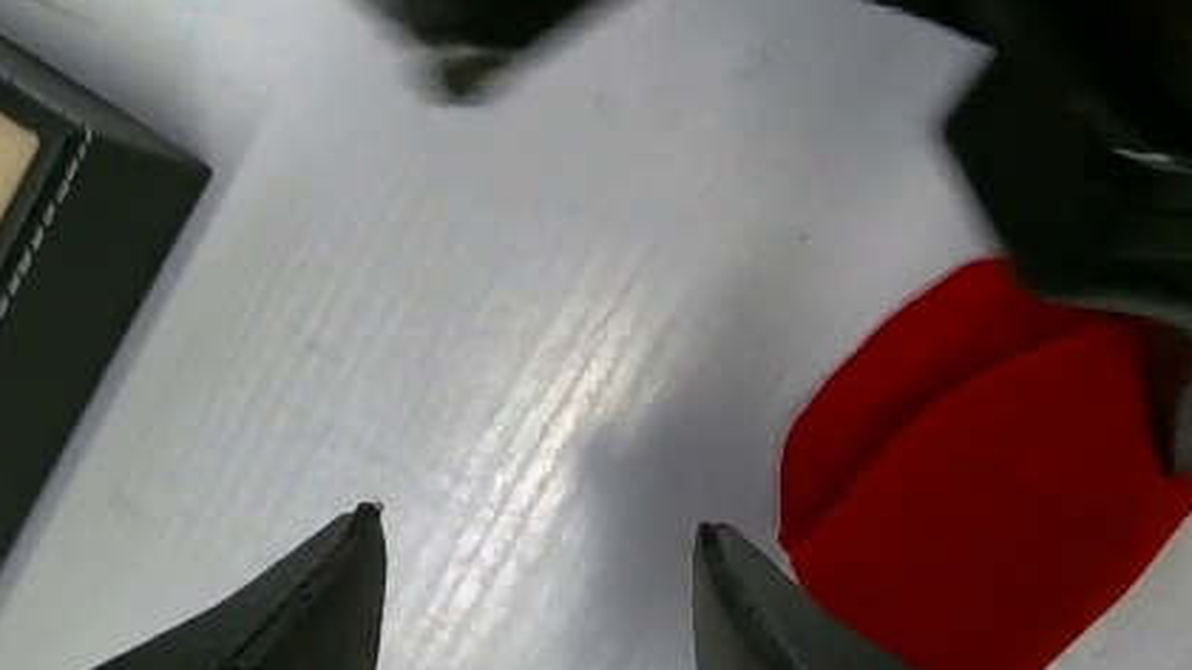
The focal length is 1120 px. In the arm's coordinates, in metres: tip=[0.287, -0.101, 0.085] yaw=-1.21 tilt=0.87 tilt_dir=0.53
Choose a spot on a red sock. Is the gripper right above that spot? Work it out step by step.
Red sock: pixel (977, 495)
Where the gripper would land: (625, 487)
Error right in the image ≈ 0.063 m
Error up in the image ≈ 0.004 m
Image right, in the arm's axes = (cos(yaw), sin(yaw)) = (cos(-1.21), sin(-1.21)) = (0.353, -0.936)
Image up, in the arm's axes = (-sin(yaw), cos(yaw)) = (0.936, 0.353)
Move = error right · image right + error up · image up = 0.063 · (0.353, -0.936) + 0.004 · (0.936, 0.353) = (0.026, -0.058) m
New position = tip + move = (0.287, -0.101) + (0.026, -0.058) = (0.313, -0.159) m
Length of the move = √(0.026² + (-0.058)²) = 0.064 m
Lined up (within 0.02 m)? 0.064 ≥ 0.02, so no
